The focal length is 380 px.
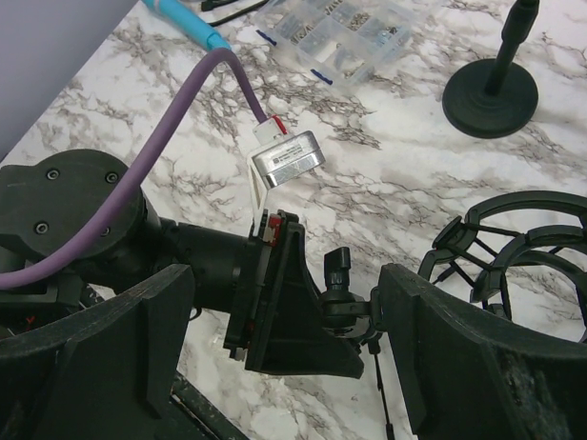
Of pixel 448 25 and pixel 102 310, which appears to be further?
pixel 448 25

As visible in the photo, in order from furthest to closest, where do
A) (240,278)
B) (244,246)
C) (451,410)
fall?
(244,246) > (240,278) > (451,410)

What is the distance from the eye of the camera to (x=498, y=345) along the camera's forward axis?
6.5 cm

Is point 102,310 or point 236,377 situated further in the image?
point 236,377

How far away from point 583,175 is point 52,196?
1.658 feet

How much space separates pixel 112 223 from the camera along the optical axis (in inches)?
6.99

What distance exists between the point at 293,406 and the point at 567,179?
404mm

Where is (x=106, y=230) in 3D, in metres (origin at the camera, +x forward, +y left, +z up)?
(0.175, 0.087, -0.005)

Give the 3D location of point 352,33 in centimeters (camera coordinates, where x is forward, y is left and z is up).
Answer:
(54.4, -8.6, 27.2)

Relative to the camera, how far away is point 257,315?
23.9cm

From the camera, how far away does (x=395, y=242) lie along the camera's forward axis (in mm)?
444

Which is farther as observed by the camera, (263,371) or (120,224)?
(263,371)

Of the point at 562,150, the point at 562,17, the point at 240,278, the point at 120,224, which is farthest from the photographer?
the point at 562,17

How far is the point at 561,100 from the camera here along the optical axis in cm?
44.8

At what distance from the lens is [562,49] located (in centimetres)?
46.8

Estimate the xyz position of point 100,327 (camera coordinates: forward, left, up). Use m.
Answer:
(0.084, 0.044, -0.024)

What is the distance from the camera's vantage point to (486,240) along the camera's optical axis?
1.378 ft

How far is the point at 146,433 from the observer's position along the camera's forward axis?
0.103 meters

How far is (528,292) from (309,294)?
28.1 cm

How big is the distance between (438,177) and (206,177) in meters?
0.314

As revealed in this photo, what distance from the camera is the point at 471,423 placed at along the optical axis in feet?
0.227

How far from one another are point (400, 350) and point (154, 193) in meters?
0.500

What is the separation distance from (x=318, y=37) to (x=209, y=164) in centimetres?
25.1
